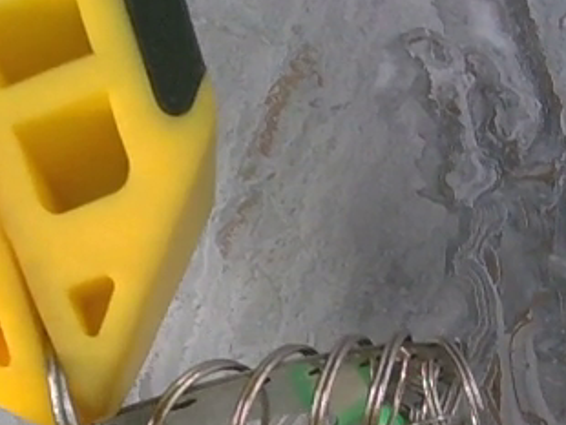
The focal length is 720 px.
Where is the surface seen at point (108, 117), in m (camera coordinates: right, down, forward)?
(-0.019, -0.010, 0.076)

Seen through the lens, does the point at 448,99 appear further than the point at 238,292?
Yes

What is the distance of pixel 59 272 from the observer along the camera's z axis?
7.3 cm

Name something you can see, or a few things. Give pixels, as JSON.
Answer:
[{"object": "keyring", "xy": [66, 413]}]

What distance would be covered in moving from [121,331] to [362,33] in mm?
312

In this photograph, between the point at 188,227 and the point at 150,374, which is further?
the point at 150,374

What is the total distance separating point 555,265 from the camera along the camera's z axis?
1.001 feet

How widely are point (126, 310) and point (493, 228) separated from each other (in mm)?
257

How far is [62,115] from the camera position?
7.3cm

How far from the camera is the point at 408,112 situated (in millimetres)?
341

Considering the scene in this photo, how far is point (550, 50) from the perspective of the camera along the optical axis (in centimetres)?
37.2

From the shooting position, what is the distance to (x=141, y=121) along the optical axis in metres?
0.07

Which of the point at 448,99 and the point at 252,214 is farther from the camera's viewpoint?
the point at 448,99

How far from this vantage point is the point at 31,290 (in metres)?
0.07

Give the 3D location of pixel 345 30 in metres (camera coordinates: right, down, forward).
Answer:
(0.029, -0.089, 0.366)

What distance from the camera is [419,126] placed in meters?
0.34

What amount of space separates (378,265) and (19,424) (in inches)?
6.00

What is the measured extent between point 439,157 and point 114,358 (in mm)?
270
